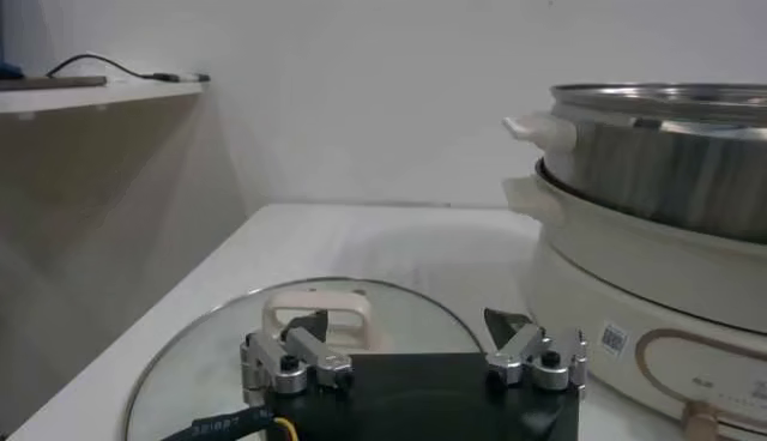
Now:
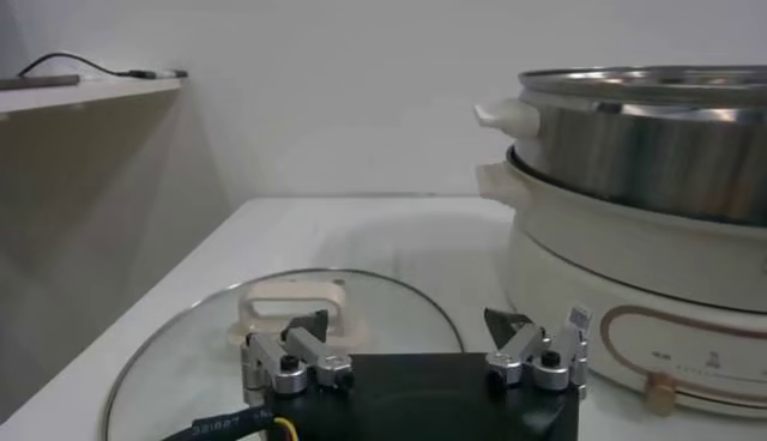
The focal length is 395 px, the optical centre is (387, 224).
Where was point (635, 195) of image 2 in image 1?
[680, 215]
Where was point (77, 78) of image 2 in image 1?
[103, 79]
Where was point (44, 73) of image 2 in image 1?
[72, 74]
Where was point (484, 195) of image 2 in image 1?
[514, 210]
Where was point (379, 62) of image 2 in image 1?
[401, 72]
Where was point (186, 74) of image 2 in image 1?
[208, 78]
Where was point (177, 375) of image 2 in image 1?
[196, 383]
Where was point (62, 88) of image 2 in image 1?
[88, 88]
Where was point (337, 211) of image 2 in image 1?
[354, 219]
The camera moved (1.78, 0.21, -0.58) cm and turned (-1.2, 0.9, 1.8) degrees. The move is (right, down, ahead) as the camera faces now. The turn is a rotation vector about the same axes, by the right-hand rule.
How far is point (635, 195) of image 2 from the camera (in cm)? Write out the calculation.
In image 1: (680, 215)
Lens distortion: small
Without the rotation = (680, 215) rotated by (1.2, -0.9, -1.8) degrees = (670, 198)
Parallax in x = 670 - 635 = 35 px
Pixels from centre = 670 - 387 = 283 px
Depth = (focal length × move right - pixels from centre × move ahead) / parallax = (395 × 1.78 - 283 × (-0.58)) / 35 = (703.1 - (-164.14)) / 35 = 867.24 / 35 = 24.8 cm
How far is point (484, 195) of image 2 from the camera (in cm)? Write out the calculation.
In image 1: (514, 210)
Lens distortion: small
Without the rotation = (514, 210) rotated by (1.2, -0.9, -1.8) degrees = (507, 198)
Parallax in x = 507 - 484 = 23 px
Pixels from centre = 507 - 387 = 120 px
Depth = (focal length × move right - pixels from centre × move ahead) / parallax = (395 × 1.78 - 120 × (-0.58)) / 23 = (703.1 - (-69.6)) / 23 = 772.7 / 23 = 33.6 cm
